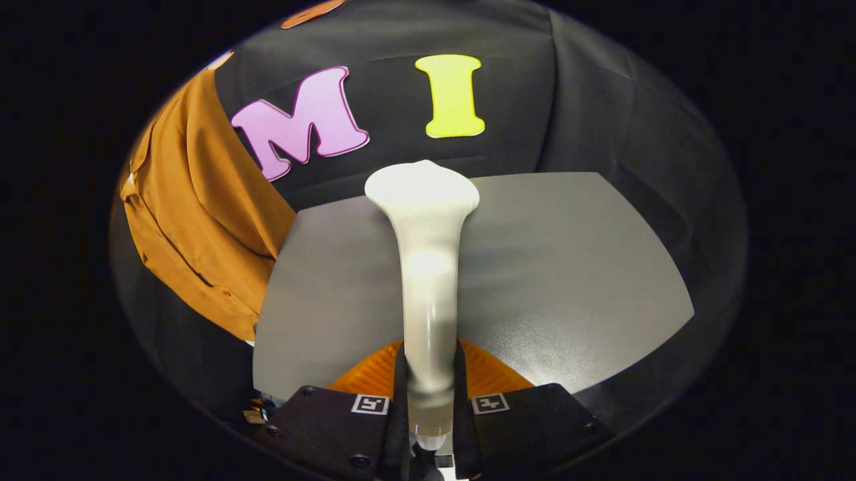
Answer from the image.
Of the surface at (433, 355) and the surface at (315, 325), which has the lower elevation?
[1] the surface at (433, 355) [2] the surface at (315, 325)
[2]

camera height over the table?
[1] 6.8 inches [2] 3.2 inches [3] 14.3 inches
[1]

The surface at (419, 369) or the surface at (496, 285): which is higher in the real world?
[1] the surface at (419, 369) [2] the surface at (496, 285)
[1]

